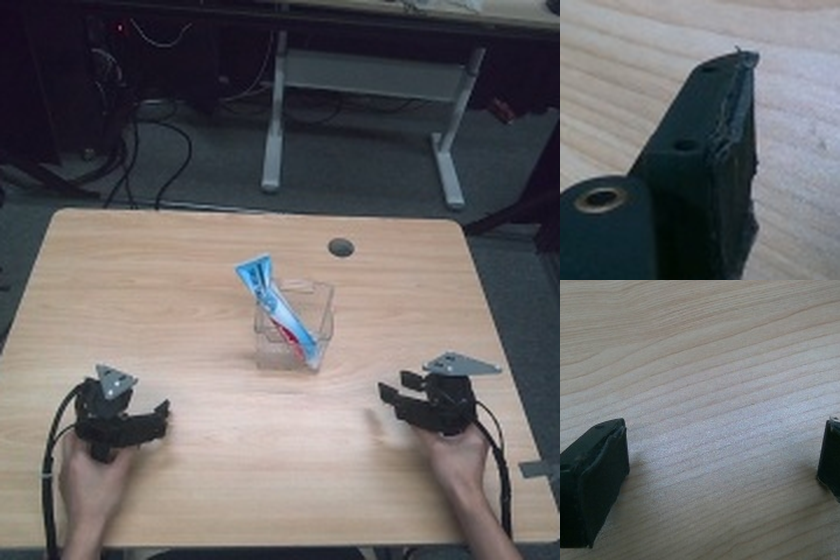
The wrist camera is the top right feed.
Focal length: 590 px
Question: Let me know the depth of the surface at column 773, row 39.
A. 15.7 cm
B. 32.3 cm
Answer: A.

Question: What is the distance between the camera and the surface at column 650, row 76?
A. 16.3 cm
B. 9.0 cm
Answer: A.

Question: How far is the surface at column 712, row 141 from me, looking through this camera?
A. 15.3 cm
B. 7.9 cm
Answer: B.

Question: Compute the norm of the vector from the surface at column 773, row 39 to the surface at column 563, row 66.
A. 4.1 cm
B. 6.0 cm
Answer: B.

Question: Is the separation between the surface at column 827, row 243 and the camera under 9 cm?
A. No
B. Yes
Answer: A.

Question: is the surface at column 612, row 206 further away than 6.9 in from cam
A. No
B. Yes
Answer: A.

